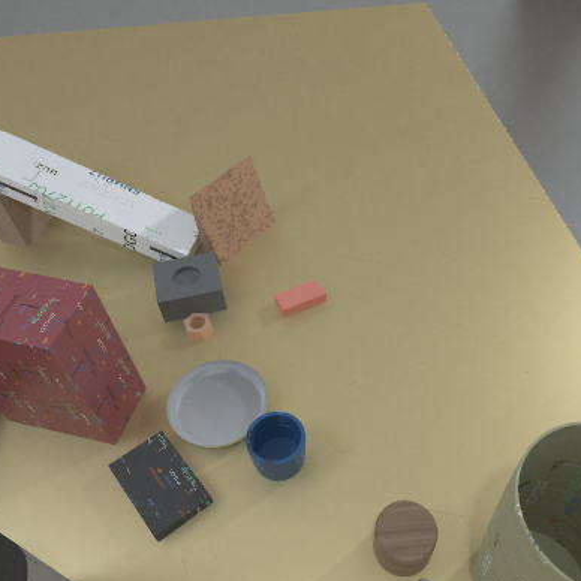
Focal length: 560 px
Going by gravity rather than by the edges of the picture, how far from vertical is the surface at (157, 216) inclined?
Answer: approx. 70°
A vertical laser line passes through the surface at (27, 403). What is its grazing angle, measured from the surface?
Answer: approx. 0°
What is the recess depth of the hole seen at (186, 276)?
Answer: approx. 0.006 meters
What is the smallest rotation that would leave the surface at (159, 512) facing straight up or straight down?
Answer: approx. 0°
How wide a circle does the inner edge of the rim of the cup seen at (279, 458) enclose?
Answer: approx. 0.043 meters
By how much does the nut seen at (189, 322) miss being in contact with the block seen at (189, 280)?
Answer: approx. 0.007 meters
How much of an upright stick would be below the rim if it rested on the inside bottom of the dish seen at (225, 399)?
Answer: approx. 0.011 meters
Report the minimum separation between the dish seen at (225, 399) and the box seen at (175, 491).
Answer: approx. 0.008 meters
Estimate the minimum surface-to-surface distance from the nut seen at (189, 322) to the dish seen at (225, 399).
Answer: approx. 0.040 meters
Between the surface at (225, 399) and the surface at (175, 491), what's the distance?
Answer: approx. 0.101 meters
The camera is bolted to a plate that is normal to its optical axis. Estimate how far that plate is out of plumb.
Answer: approx. 47°
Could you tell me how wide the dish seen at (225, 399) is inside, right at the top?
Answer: approx. 0.088 meters
